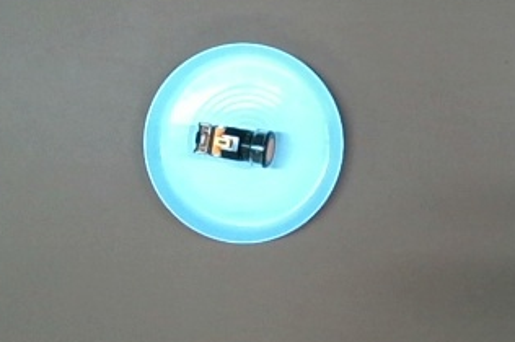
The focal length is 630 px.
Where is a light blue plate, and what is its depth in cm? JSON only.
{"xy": [245, 85], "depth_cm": 59.3}
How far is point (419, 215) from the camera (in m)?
0.603
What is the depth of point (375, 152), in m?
0.601
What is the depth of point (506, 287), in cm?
60.4
